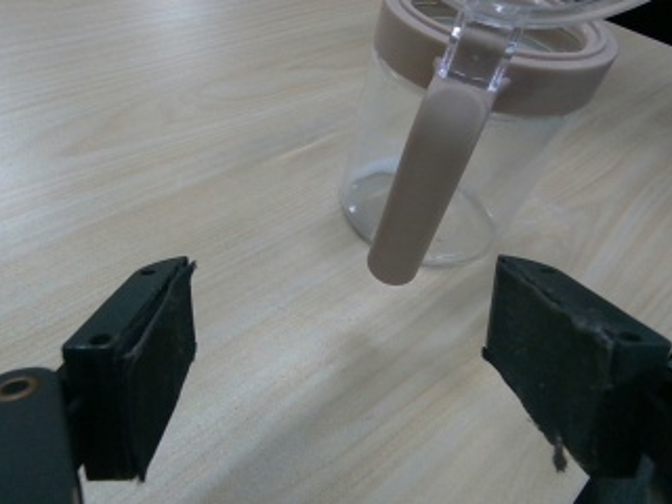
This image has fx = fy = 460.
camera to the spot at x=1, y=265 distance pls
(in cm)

16.8

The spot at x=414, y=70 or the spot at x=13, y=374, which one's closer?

spot at x=13, y=374

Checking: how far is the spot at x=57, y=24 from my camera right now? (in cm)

30.5

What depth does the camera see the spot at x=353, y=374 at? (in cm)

16.3

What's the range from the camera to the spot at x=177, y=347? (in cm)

8.7

